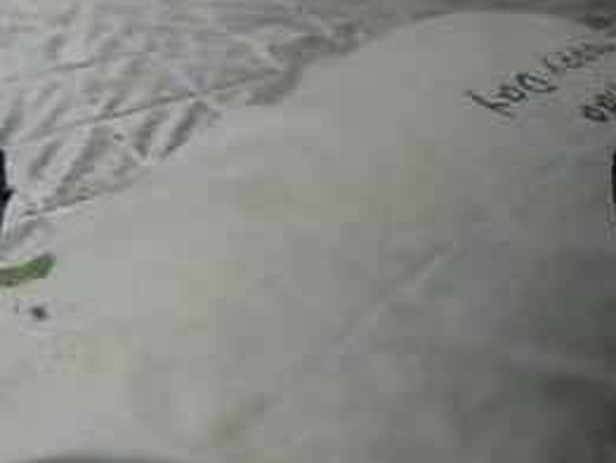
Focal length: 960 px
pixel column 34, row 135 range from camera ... 31.0 inches
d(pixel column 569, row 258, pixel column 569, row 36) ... 9.3 inches
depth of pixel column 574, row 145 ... 20.4 inches
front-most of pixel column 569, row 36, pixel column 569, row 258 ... pixel column 569, row 258
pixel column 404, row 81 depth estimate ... 22.3 inches
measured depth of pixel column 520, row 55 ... 23.7 inches
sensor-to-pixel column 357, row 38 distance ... 38.0 inches
